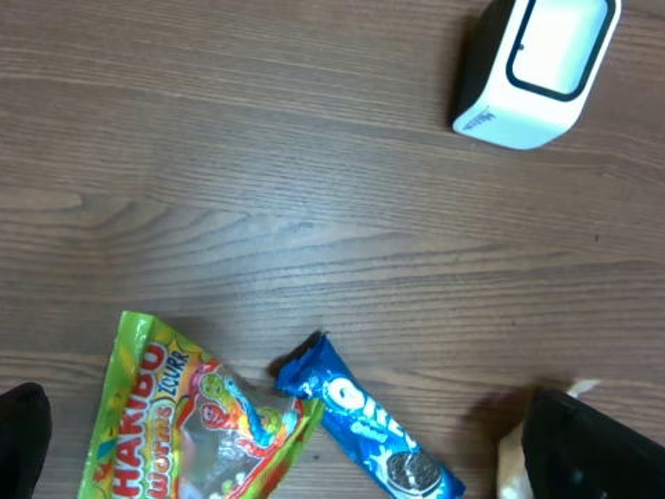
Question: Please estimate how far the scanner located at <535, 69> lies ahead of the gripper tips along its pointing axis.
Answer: about 30.6 cm

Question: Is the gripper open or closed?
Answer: It is open.

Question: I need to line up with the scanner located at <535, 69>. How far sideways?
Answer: right by 19.9 cm

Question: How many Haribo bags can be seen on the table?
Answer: There is one Haribo bag.

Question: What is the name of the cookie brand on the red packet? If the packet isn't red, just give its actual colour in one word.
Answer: Blue

